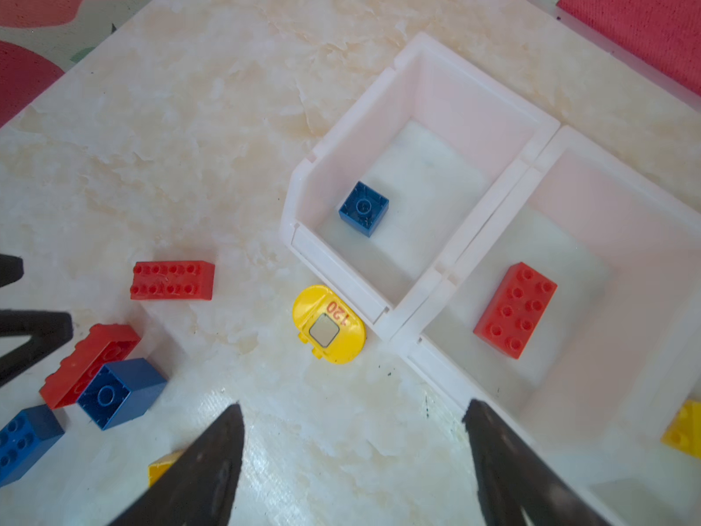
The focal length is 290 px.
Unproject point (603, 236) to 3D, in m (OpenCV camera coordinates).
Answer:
(0.196, -0.019, 0.224)

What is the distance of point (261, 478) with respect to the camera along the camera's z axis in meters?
0.244

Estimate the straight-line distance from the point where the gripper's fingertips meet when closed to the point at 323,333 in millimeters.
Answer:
133

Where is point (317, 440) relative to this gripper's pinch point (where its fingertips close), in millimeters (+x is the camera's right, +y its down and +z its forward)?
(-27, 88, 149)

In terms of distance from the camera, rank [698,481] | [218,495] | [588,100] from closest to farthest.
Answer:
[218,495]
[698,481]
[588,100]

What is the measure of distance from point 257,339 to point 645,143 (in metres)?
0.388

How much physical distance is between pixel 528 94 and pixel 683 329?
224 mm

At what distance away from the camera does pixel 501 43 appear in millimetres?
295

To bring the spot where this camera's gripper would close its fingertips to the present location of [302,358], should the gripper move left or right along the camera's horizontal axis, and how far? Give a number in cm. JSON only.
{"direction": "left", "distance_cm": 4.1}

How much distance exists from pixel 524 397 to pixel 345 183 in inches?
8.65

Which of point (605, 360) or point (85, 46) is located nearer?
point (605, 360)

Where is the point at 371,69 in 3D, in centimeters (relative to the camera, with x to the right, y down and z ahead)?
(2.3, -19.2, 30.3)

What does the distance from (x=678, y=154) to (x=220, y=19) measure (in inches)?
19.11

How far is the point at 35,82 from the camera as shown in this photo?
375mm

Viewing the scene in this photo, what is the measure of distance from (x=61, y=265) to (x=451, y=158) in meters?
0.393

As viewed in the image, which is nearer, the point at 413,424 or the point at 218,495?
the point at 218,495

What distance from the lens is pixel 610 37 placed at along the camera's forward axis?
0.305 m

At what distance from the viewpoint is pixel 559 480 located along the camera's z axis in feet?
0.212

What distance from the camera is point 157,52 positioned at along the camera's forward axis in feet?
1.093

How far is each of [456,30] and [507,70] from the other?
69mm

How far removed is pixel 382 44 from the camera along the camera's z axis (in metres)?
0.308

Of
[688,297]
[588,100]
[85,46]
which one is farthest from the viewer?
[85,46]

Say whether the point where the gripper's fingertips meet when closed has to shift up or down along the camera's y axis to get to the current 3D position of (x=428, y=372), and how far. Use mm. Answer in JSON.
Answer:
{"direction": "down", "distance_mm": 26}

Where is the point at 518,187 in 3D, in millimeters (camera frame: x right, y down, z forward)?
(107, -45, 184)

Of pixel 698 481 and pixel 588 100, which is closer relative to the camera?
pixel 698 481

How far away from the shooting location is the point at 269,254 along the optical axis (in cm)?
27.7

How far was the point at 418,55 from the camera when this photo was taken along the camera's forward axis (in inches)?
8.38
